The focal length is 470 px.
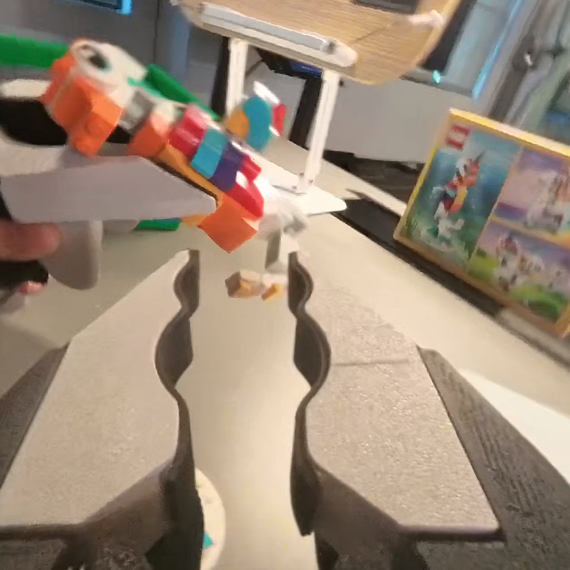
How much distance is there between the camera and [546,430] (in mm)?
305

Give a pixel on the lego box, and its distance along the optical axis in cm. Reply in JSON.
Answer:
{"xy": [535, 216], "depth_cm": 44.6}

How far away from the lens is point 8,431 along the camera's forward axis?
0.073 m

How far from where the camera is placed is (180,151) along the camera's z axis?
14.9cm

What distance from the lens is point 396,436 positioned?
0.078 m

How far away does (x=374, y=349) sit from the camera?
0.096m

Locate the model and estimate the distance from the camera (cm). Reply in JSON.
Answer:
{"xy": [163, 143], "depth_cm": 14.8}

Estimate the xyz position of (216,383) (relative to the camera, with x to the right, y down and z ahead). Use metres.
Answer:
(-0.039, 0.055, 0.258)

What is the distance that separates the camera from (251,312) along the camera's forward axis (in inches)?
13.07

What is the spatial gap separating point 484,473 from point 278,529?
14.6 centimetres

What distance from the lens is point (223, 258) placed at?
0.390m

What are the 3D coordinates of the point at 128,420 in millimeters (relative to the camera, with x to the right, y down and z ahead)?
(-27, 23, 77)

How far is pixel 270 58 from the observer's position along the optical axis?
1.562 metres
